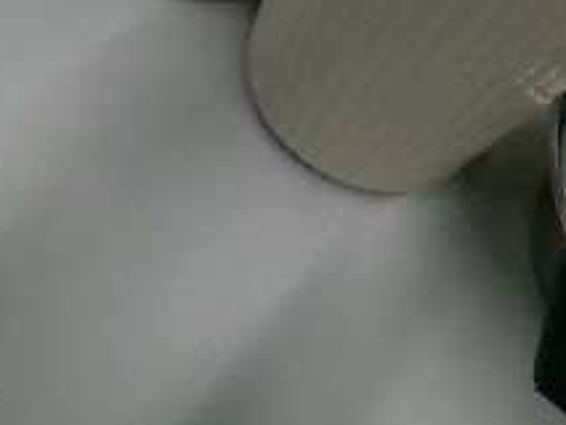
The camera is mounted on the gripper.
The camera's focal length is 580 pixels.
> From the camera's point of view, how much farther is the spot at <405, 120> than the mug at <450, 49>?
Approximately 2.4 centimetres
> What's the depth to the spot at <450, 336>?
Approximately 18.1 centimetres
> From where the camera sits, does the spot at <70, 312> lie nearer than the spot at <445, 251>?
Yes
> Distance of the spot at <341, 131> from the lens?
Approximately 16.5 centimetres
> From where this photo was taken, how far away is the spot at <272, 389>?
Approximately 15.8 centimetres
